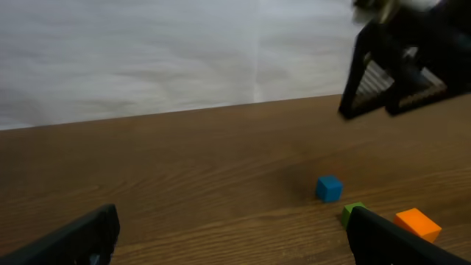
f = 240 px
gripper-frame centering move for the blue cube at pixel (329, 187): 12.9 cm right and 14.8 cm down
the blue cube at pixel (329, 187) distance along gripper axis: 20.9 cm
